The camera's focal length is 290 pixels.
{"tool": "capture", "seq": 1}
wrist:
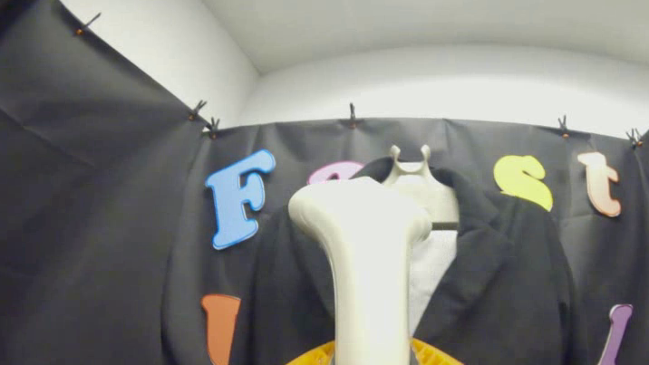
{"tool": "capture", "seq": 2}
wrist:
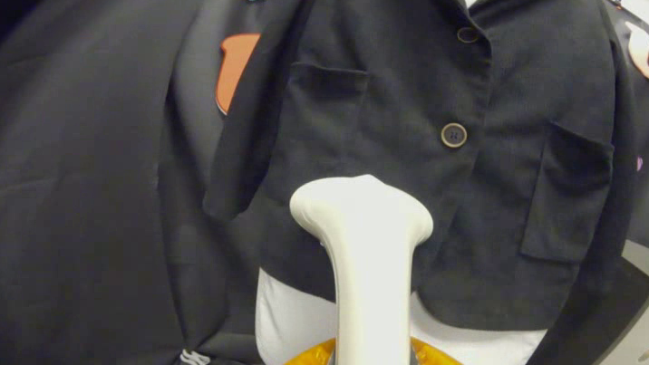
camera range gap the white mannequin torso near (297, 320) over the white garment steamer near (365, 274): 132 mm.
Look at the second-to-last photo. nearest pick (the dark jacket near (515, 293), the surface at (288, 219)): The dark jacket near (515, 293).
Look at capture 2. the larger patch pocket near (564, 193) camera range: 204 mm.
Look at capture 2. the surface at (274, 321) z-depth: 268 mm.
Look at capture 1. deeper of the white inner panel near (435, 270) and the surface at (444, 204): The surface at (444, 204).
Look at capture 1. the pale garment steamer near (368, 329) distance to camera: 104 mm.
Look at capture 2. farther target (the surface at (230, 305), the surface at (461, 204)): The surface at (230, 305).
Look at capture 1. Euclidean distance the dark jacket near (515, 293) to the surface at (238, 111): 2069 mm.
